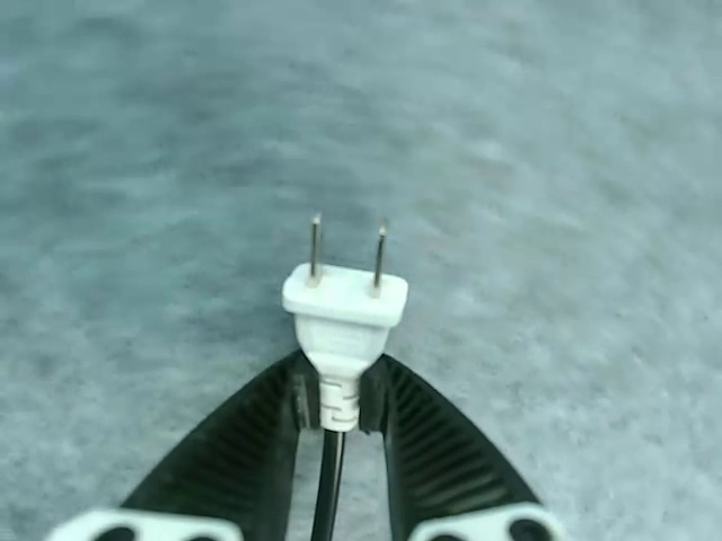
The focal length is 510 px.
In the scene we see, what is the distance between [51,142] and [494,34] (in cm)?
9.9

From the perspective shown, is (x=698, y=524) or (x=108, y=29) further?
(x=698, y=524)

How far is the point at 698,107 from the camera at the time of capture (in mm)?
112

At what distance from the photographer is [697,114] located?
0.112m

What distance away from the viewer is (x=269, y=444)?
9.5 cm

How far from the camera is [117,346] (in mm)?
130

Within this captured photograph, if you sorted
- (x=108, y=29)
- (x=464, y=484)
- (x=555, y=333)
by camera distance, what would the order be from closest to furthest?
(x=464, y=484) → (x=108, y=29) → (x=555, y=333)

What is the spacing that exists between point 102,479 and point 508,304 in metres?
0.122

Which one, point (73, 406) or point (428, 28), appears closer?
point (428, 28)

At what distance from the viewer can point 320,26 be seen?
0.347 ft

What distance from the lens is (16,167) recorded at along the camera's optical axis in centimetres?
11.5

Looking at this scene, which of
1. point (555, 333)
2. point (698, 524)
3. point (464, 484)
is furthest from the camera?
point (698, 524)

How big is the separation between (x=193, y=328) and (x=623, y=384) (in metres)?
0.112

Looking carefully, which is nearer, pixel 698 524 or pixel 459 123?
pixel 459 123

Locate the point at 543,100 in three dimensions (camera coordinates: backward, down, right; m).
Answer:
(-0.111, -0.037, 0.036)

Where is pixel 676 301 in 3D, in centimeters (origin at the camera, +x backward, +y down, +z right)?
(-12.7, 0.8, 7.4)

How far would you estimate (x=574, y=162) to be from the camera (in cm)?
11.5

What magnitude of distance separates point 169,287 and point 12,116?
0.164ft

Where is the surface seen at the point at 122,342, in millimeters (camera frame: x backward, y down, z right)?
(-130, 18, -64)

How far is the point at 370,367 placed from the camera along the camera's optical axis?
116 millimetres

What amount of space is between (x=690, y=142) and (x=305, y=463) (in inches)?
4.94

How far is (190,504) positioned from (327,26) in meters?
0.093

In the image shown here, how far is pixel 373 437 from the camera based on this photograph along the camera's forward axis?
13.9cm
